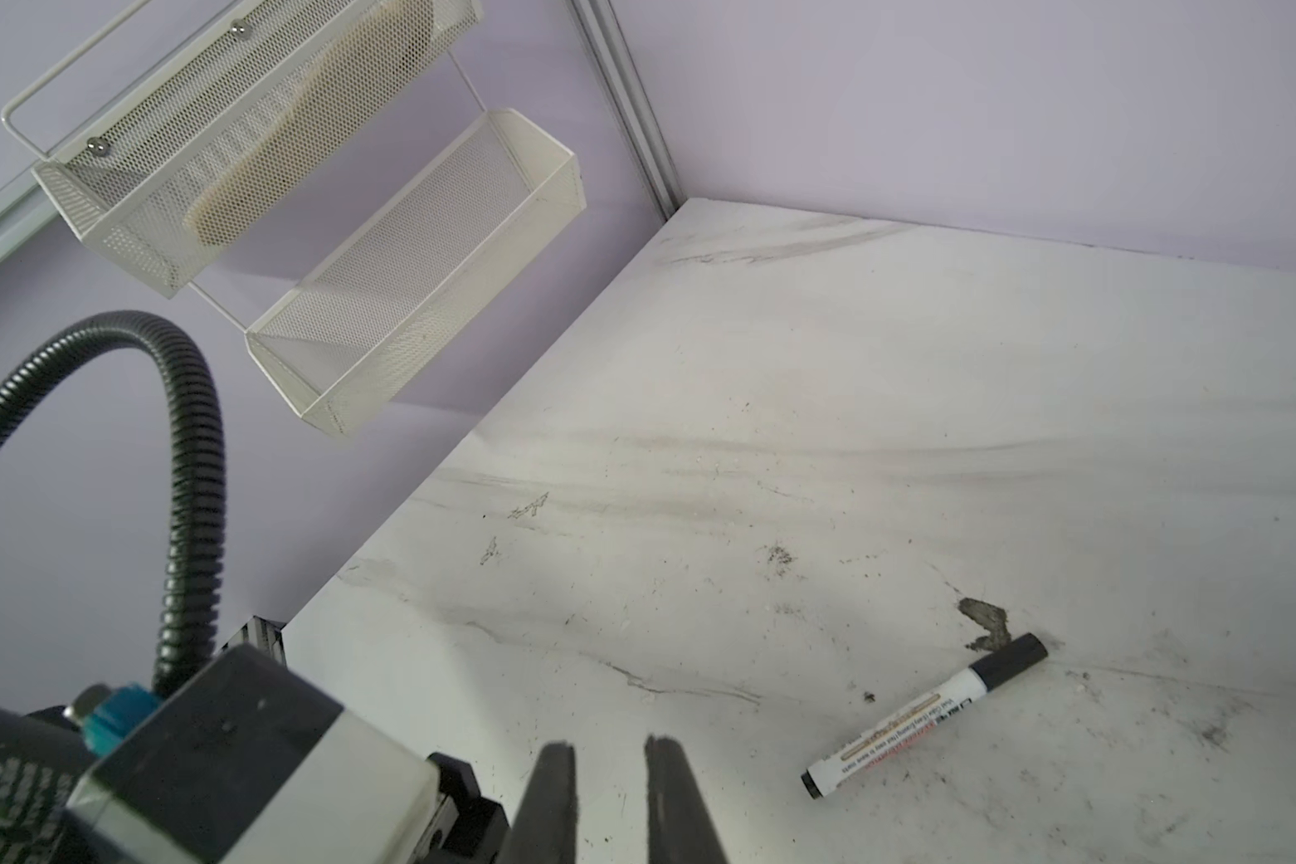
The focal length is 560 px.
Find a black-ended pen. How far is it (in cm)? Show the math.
Pixel: (1022, 652)
Edge pixels: (806, 789), (1039, 640)
Span in the image = sqrt((1039 - 806)^2 + (789 - 640)^2) = 277 px
Real span ≈ 13.7 cm
Depth = focal length * real span / span in the image = 560 * 13.7 / 277 = 27.7 cm
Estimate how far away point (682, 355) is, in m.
0.558
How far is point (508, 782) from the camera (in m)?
0.393
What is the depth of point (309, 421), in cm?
46.5
